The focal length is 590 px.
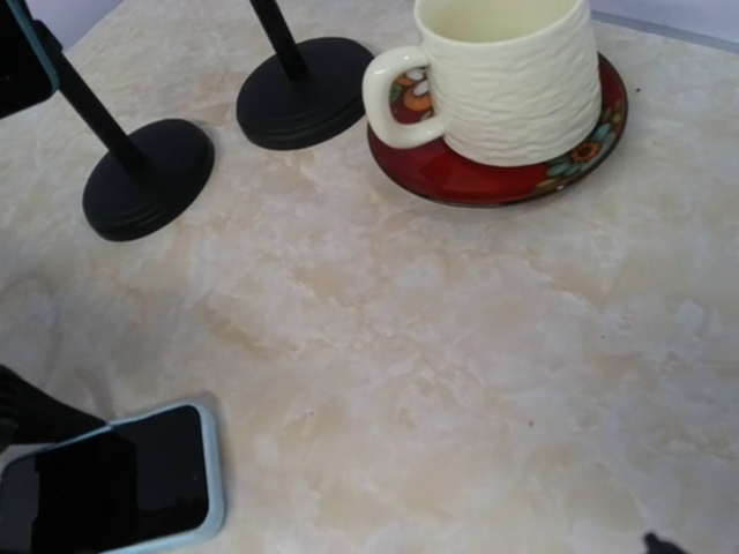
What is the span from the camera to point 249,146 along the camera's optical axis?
0.425 meters

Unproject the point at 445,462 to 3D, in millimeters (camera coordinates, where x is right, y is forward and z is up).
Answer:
(37, 260, -84)

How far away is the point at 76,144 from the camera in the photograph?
510 mm

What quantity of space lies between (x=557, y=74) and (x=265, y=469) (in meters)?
0.245

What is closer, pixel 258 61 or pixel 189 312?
pixel 189 312

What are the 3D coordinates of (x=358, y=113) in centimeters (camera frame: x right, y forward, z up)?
(-0.4, 40.1, 11.4)

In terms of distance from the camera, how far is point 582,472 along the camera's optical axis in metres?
0.239

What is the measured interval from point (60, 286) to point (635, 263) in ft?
1.257

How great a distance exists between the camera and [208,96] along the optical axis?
0.481m

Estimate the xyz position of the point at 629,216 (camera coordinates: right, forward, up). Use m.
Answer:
(0.143, 0.300, 0.033)

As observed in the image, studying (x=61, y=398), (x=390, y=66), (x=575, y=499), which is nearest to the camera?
(x=575, y=499)

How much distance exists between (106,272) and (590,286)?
1.042 feet

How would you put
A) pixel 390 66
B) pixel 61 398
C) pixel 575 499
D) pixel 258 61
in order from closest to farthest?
pixel 575 499
pixel 390 66
pixel 61 398
pixel 258 61

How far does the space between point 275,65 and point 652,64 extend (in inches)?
10.84

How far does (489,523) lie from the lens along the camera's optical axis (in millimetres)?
240

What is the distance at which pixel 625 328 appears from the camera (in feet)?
0.880

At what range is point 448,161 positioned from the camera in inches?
13.33

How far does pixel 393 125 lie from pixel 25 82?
0.694 feet

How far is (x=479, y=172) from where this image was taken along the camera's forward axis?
32.8 cm

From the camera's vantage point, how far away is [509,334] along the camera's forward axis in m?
0.285

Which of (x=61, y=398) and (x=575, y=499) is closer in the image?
(x=575, y=499)

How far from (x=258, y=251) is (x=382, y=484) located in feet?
0.554
